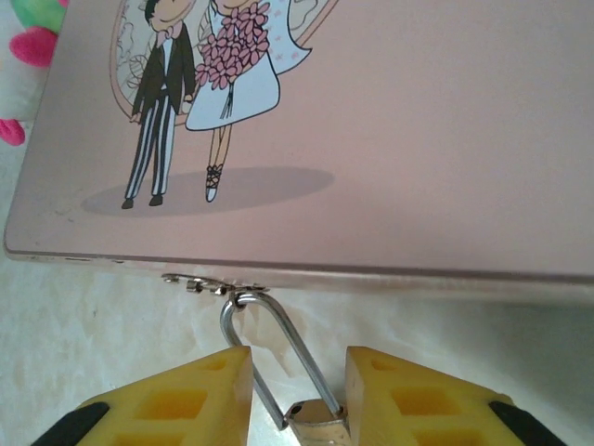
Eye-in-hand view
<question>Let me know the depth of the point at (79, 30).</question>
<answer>0.173 m</answer>
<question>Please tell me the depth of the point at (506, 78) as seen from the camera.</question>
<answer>0.064 m</answer>
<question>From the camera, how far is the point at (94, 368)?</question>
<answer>0.246 m</answer>
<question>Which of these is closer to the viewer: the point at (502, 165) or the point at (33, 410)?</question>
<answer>the point at (502, 165)</answer>
